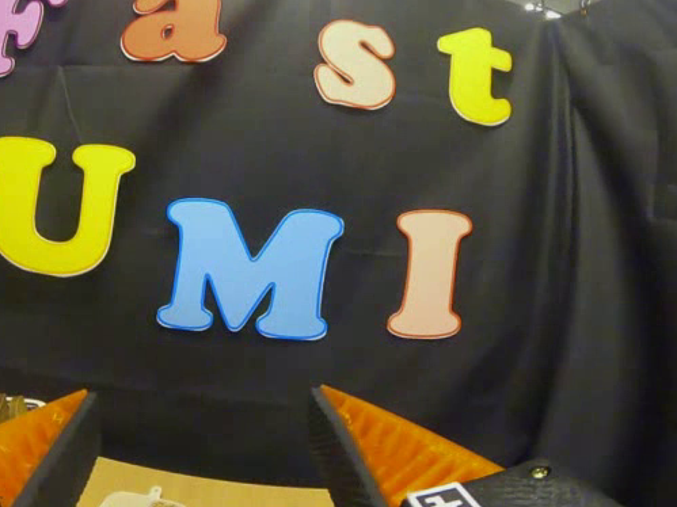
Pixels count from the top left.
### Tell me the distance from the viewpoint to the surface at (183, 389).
0.825 m.

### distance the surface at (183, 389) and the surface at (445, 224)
0.668 m.

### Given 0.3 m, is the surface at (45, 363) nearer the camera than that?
Nope.

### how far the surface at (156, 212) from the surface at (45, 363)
0.451 m.

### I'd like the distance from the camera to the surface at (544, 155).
0.941 m.

